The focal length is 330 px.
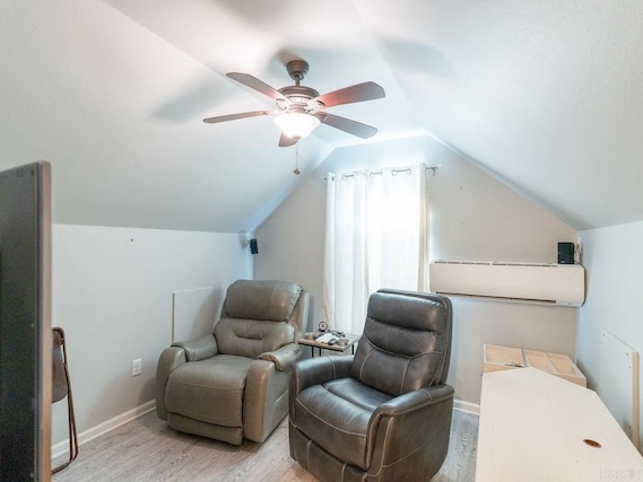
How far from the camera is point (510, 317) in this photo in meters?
2.74

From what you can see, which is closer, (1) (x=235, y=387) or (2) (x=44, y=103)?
(2) (x=44, y=103)

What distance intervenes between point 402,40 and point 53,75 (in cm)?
156

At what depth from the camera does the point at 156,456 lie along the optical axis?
2.15 meters

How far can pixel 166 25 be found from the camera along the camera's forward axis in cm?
148

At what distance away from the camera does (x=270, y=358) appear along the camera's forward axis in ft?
7.83

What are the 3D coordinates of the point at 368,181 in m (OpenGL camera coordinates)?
(0.45, 0.58, -3.20)

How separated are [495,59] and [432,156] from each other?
2048mm

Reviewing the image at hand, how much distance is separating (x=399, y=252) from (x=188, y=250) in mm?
2041

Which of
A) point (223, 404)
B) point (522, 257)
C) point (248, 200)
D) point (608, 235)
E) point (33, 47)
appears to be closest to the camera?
point (33, 47)

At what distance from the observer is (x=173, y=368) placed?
243 centimetres

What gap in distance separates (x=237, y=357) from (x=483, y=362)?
199 centimetres

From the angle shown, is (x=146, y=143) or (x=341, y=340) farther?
(x=341, y=340)

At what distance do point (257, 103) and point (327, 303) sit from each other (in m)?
1.99

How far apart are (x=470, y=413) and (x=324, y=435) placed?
1.64m

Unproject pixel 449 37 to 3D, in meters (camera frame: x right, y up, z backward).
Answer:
(0.42, 0.68, -1.11)

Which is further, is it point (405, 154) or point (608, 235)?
point (405, 154)

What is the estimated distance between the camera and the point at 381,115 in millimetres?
2635

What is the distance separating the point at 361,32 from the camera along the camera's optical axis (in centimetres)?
155

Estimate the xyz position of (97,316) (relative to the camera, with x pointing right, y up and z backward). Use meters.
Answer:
(-1.69, -0.57, -2.39)

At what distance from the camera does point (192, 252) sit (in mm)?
3230

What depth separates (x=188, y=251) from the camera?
318cm

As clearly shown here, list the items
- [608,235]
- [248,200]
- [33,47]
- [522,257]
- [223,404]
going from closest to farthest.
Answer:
[33,47]
[608,235]
[223,404]
[522,257]
[248,200]
